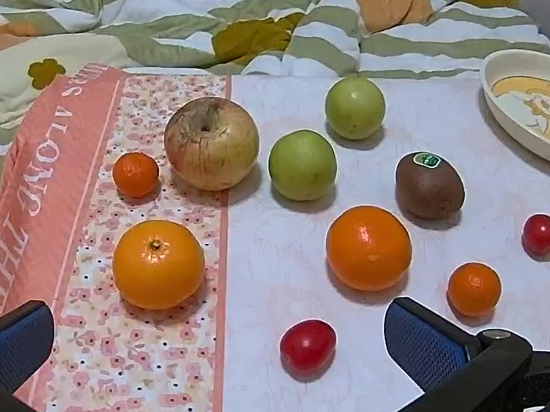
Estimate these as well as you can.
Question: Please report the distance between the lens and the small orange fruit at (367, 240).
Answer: 31.9 cm

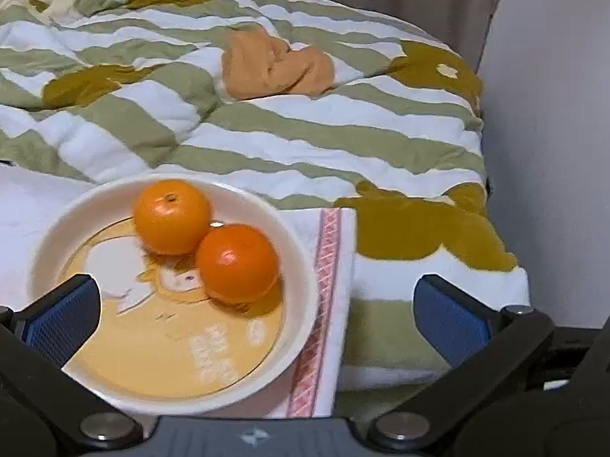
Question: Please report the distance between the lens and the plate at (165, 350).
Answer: 31.4 cm

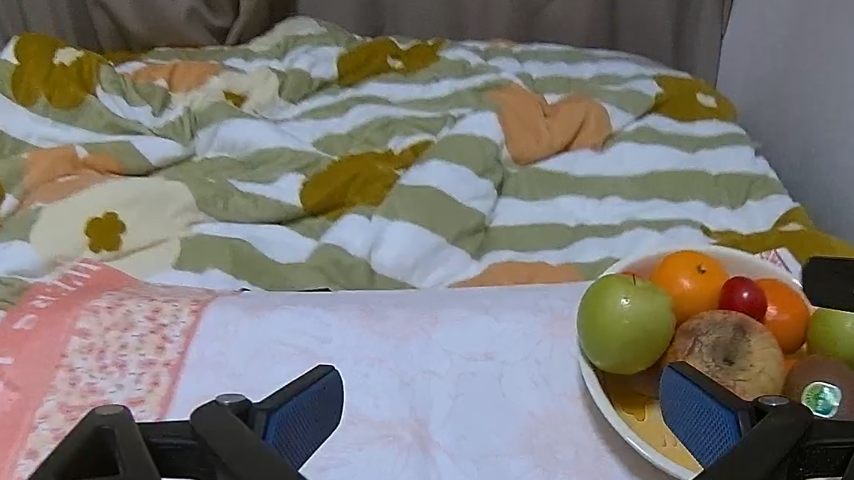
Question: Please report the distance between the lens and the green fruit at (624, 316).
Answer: 28.8 cm

